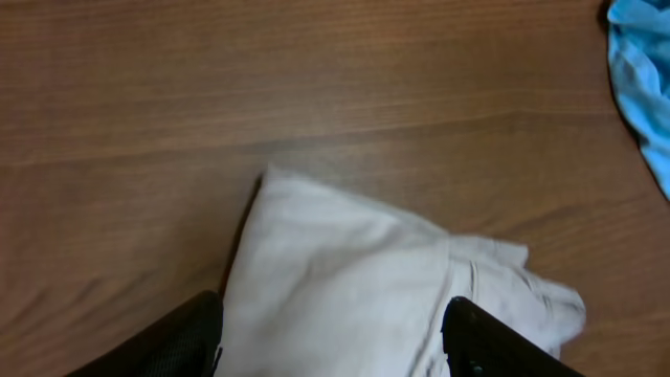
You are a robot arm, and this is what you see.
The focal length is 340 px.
1. In the actual world, the point at (526,35) is how far from the point at (181,211)? Give it in cm.
38 cm
2. Of the two, the point at (610,207) and the point at (181,211), which one is farther back?
the point at (610,207)
3. Work out how far the point at (128,248) is from the camera's viewpoint. Give it in cm.
25 cm
4. What is the distance between the point at (128,248) and the point at (562,80), measured point to point? Give it in cm.
45 cm
5. Estimate depth: the point at (571,347). Give it in cm.
32 cm
6. Estimate depth: the point at (526,35). Give it in cm.
36 cm
7. What's the camera depth reading for the point at (562,80)? Give it in cm.
36 cm
8. camera to the point at (70,306) distance pls
Give it in cm.
24 cm
